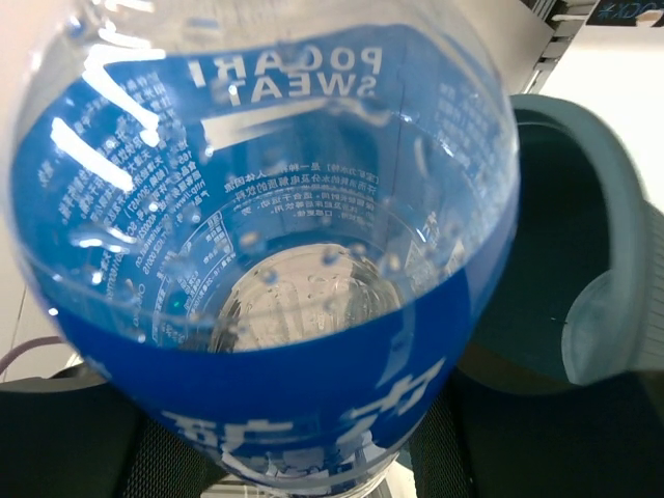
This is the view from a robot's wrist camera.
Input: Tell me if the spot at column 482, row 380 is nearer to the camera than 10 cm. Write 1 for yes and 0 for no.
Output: 1
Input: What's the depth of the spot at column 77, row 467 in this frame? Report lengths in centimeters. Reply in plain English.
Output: From the viewpoint of this photo, the spot at column 77, row 467 is 6 cm away.
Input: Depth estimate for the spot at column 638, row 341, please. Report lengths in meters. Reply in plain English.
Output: The spot at column 638, row 341 sits 0.15 m from the camera.
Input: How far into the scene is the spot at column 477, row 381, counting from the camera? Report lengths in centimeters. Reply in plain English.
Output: The distance between the lens and the spot at column 477, row 381 is 7 cm.
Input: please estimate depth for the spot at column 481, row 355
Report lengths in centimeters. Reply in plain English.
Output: From the viewpoint of this photo, the spot at column 481, row 355 is 9 cm away.
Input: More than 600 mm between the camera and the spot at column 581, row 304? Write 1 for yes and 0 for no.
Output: 0
